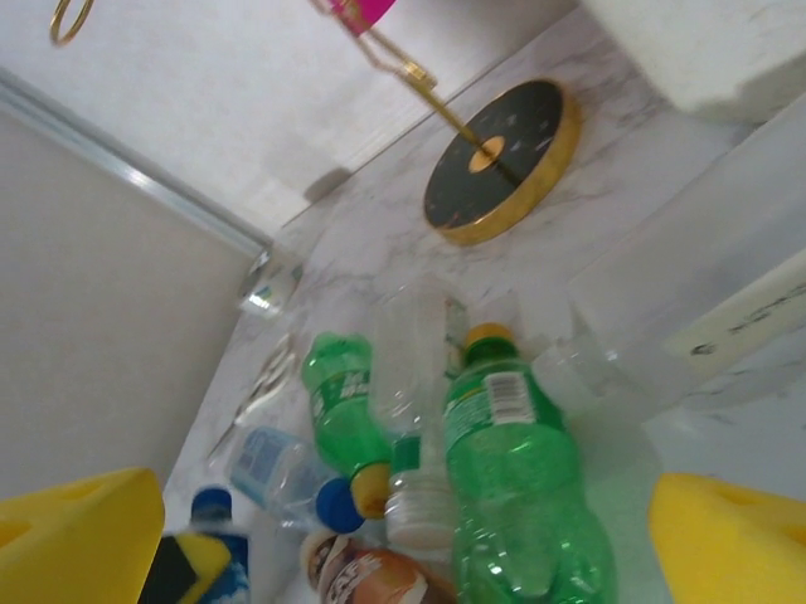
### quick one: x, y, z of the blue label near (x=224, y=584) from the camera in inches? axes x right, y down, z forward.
(-4.5, 7.1, 12.5)

